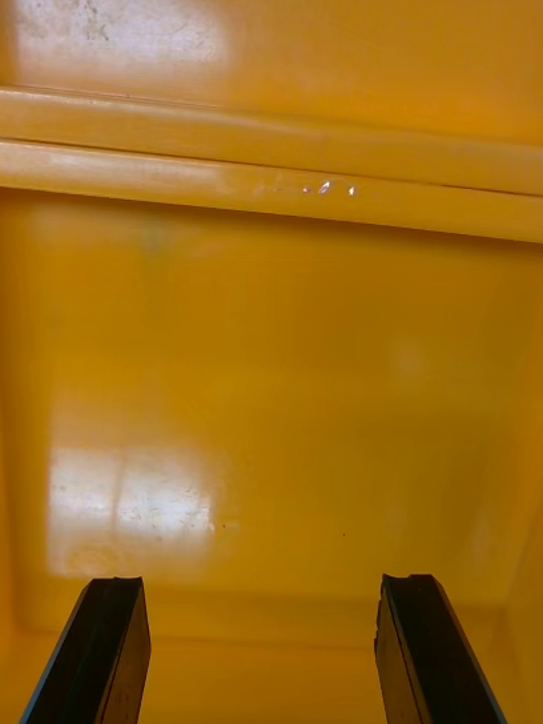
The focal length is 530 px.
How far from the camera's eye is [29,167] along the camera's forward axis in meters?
0.171

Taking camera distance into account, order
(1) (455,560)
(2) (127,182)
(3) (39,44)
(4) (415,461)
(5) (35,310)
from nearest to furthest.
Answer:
(2) (127,182) < (3) (39,44) < (5) (35,310) < (4) (415,461) < (1) (455,560)

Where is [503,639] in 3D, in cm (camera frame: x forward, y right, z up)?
(32.8, 14.4, -17.2)

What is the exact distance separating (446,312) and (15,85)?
220mm

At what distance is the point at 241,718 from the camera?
304 millimetres

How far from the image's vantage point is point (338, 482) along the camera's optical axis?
29.2cm

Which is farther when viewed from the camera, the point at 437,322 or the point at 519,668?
the point at 519,668

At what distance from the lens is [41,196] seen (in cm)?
23.2

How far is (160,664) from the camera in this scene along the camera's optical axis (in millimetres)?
323

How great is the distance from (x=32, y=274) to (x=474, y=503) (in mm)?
265

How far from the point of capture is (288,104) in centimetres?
22.2

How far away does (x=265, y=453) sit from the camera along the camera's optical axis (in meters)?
0.284

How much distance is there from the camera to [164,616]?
325 millimetres

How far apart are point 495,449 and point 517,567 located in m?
0.085

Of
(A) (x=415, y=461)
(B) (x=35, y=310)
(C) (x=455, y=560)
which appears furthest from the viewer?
(C) (x=455, y=560)

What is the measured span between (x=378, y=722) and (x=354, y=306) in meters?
0.244

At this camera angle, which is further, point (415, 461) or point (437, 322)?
point (415, 461)

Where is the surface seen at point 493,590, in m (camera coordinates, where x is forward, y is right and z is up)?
(0.323, 0.136, -0.140)

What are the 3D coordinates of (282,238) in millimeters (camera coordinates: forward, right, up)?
(242, 5, 57)

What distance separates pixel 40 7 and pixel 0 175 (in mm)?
88

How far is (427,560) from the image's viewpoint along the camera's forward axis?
1.029ft

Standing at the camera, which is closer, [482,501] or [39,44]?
[39,44]

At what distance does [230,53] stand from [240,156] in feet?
0.252
